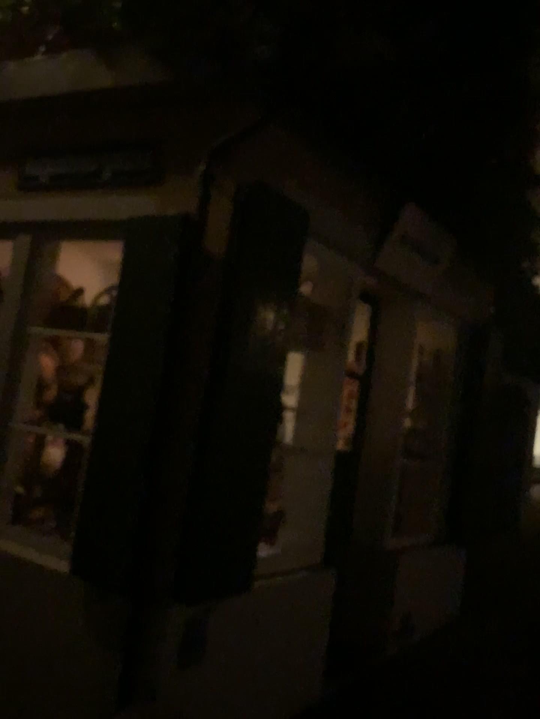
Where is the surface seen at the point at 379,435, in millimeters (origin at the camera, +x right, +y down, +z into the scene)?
(740, 560, 4090)

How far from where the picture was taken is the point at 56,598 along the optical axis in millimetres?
2607

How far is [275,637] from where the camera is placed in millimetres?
2908

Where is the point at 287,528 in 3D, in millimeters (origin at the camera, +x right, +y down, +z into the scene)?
(100, 992, 3438)

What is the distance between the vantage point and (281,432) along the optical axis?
3.43 m

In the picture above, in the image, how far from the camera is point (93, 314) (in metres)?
3.00

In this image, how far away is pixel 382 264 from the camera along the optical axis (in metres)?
3.61

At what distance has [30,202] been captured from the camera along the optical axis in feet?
10.1

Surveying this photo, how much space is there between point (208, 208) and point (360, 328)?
1.65m

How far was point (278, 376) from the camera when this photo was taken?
2.68 m

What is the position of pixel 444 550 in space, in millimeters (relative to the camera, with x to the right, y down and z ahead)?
(1276, 1448, 4453)

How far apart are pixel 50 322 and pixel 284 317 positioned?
1196 mm

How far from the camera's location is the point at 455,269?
431 centimetres

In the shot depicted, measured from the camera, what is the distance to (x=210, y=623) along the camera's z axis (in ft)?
8.33
